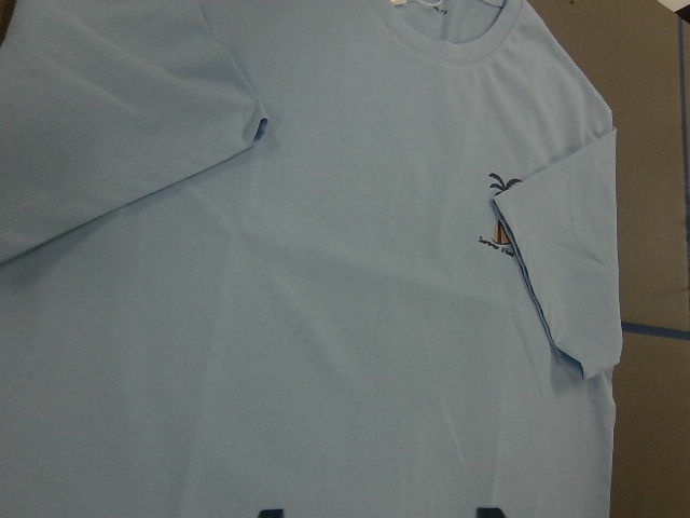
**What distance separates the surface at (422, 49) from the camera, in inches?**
15.6 in

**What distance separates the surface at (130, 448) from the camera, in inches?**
10.2 in

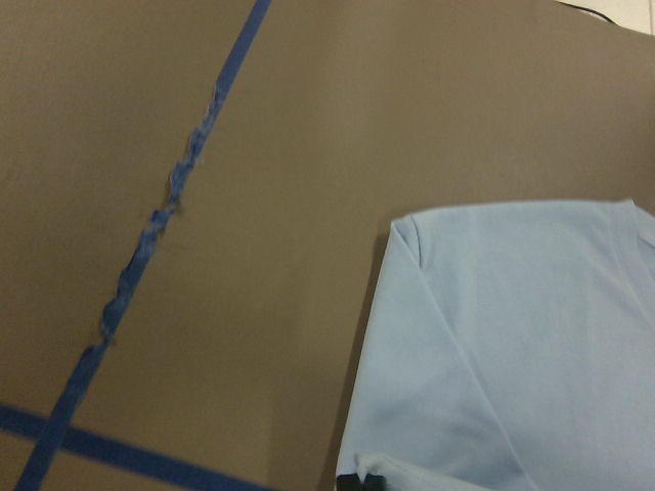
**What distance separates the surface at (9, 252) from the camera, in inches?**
9.3 in

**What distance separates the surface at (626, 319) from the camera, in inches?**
11.3 in

